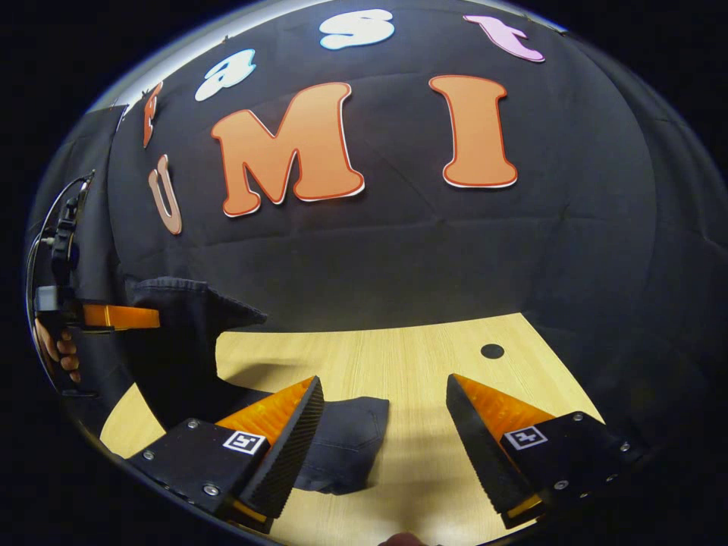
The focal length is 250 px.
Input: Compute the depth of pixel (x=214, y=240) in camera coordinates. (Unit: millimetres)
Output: about 559 mm
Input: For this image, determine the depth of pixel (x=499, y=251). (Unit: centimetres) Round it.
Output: about 49 cm
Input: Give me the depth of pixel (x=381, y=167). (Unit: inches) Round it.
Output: about 16 in
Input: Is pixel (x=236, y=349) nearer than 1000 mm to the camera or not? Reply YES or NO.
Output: YES
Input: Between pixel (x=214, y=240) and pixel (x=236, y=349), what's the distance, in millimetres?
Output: about 346 mm
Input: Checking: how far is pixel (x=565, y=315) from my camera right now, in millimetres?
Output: about 526 mm
